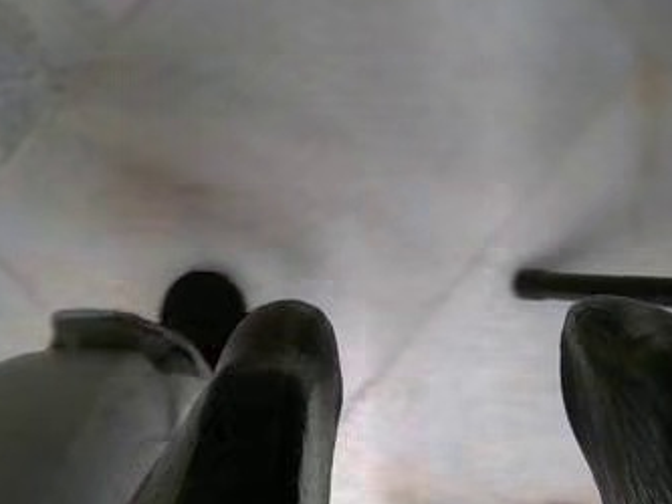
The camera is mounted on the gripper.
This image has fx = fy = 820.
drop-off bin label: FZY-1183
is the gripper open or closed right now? it's open
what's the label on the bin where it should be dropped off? FZY-1183
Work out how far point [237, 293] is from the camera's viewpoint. about 62.0 cm
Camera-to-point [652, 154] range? about 63.6 cm
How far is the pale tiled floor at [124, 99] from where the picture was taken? about 61.2 cm
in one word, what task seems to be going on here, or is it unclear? unclear
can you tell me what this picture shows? a blurry close-up of two dark gripper fingers over a pale greyish surface, with a dark rod-like thing on the right and a round black thing and a pale object on the left.
